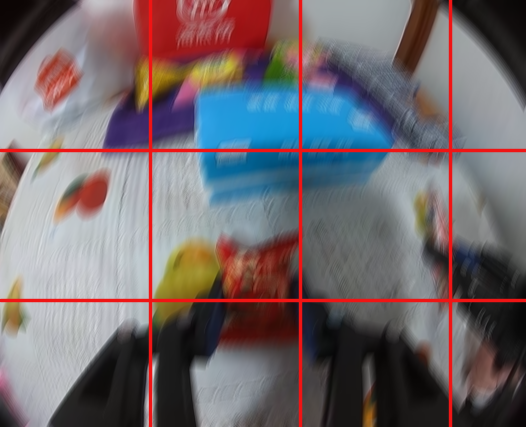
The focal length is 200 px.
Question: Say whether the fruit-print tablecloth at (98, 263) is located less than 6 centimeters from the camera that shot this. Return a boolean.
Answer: false

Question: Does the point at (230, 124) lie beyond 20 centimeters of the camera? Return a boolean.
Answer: false

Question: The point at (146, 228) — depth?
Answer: It's 13.8 centimeters away.

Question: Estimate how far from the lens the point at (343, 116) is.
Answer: Depth: 12.9 centimeters.

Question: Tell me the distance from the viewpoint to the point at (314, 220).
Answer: Close to 15.2 centimeters.

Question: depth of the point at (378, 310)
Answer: The camera is 11.8 centimeters from the point at (378, 310).

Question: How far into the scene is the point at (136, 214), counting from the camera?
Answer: Roughly 14.3 centimeters.

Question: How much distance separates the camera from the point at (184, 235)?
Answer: Roughly 13.8 centimeters.

